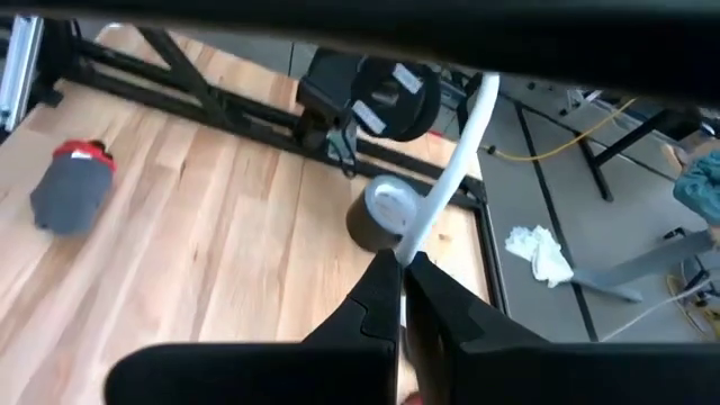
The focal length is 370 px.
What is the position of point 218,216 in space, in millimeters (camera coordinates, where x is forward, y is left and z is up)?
(500, 205, -18)

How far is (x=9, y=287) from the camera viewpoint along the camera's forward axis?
362mm

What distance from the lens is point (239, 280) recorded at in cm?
46.6

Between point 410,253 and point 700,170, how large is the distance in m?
1.886

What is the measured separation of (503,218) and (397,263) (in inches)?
84.25

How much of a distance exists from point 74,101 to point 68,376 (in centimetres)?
36.2

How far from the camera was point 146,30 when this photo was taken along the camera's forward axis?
451 mm

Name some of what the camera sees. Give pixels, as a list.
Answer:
- white cable (415, 244)
- disc (393, 96)
- tape roll (387, 208)

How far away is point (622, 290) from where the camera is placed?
212.7cm

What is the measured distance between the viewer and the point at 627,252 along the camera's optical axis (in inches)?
98.67

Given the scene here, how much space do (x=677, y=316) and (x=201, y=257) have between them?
3011 mm

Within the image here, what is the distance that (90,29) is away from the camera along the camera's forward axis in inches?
22.08

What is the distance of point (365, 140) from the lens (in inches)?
27.36

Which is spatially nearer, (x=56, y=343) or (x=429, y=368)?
(x=429, y=368)

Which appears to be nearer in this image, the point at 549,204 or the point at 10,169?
the point at 10,169

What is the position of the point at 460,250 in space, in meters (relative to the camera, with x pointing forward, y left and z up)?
(0.672, -0.173, -0.086)

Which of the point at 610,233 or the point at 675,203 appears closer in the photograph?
the point at 610,233

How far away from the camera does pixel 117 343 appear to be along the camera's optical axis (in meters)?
0.375
